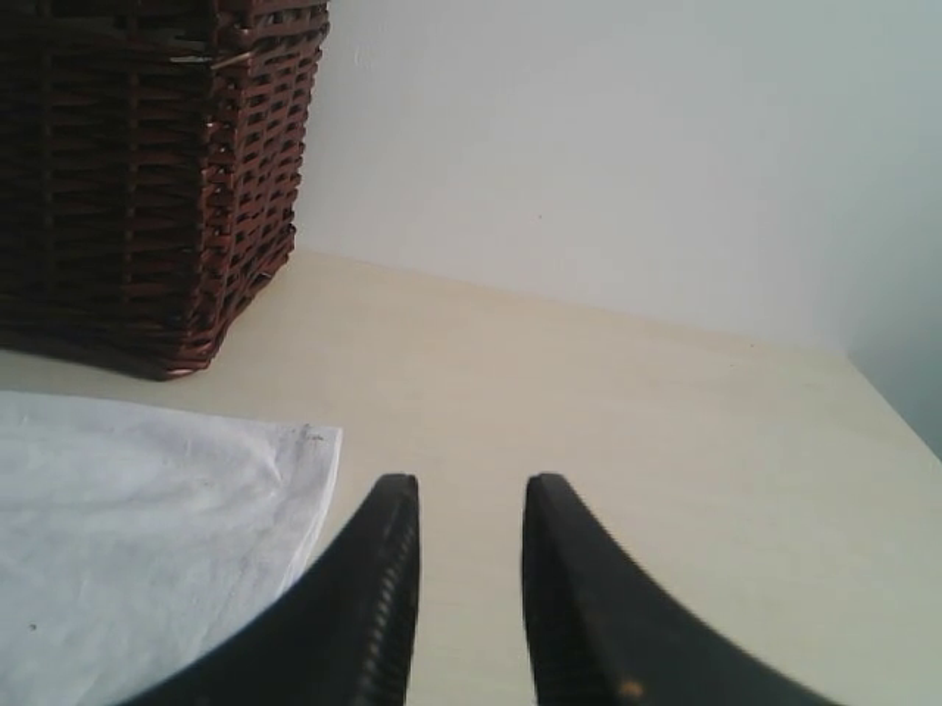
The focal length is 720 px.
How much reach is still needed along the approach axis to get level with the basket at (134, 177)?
0.304 m.
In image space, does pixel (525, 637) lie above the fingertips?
No.
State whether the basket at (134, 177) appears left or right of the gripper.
Left.
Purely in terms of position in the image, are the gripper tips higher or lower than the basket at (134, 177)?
Lower.
